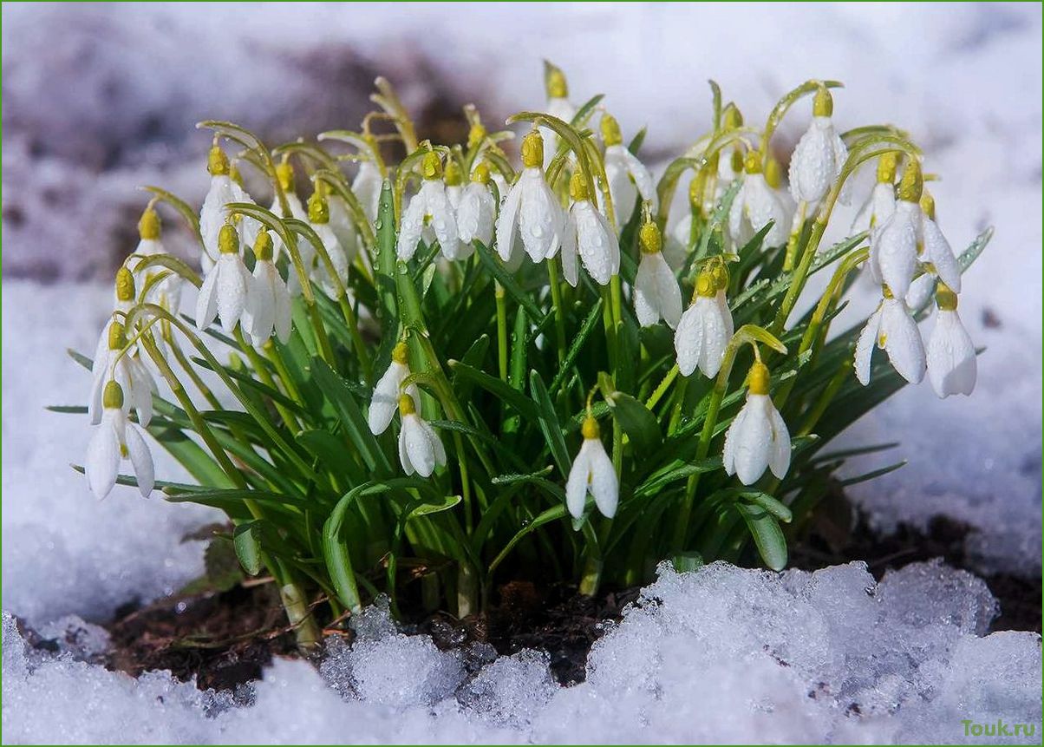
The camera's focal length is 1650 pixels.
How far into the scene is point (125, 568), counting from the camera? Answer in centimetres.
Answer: 51.2 centimetres.
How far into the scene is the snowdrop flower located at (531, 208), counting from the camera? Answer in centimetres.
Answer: 36.4 centimetres.
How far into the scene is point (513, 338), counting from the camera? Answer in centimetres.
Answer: 41.0 centimetres.
